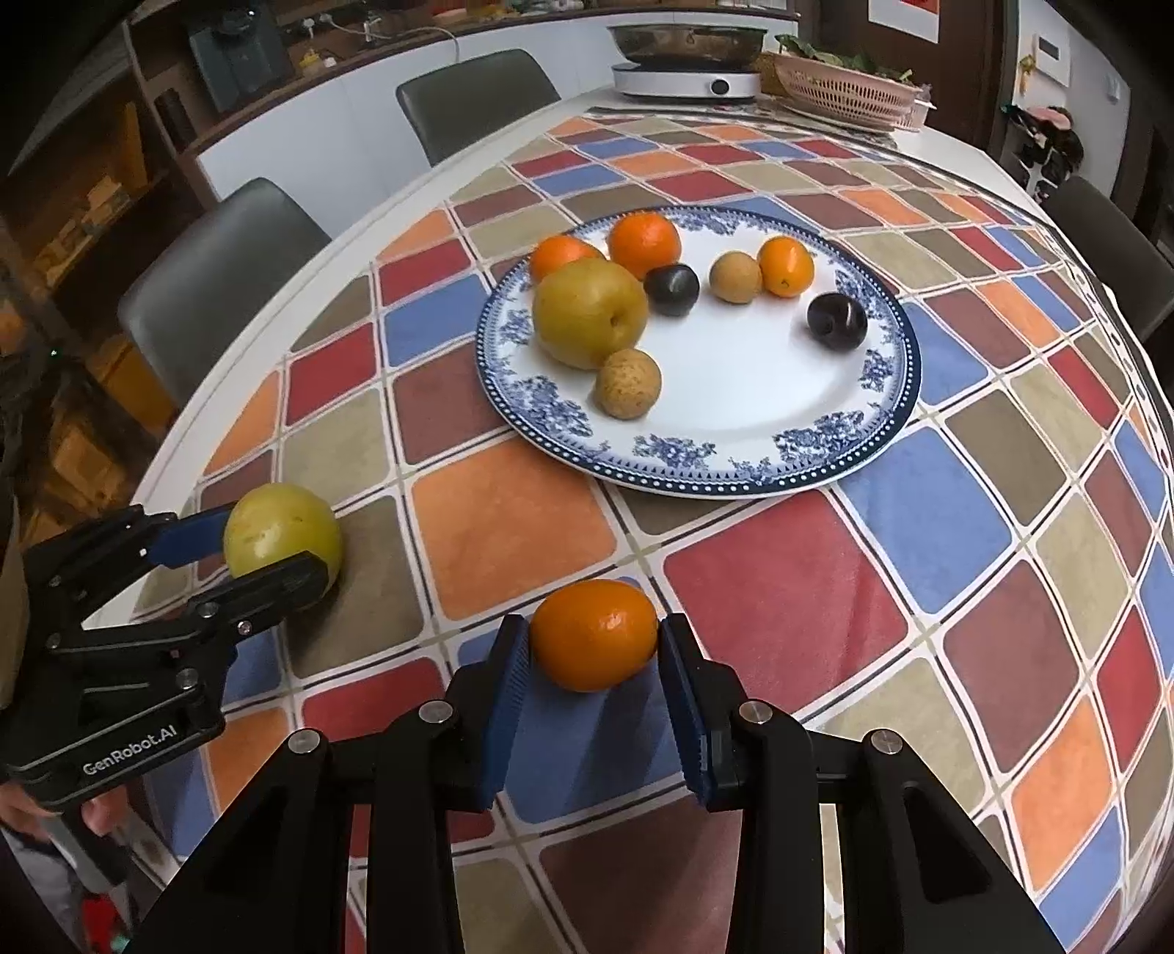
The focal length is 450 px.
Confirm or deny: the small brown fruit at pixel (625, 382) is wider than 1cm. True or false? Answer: True
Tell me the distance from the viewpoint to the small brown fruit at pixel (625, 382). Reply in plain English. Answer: Looks like 16.6cm.
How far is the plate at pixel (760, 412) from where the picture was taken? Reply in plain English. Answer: Looks like 17.3cm.
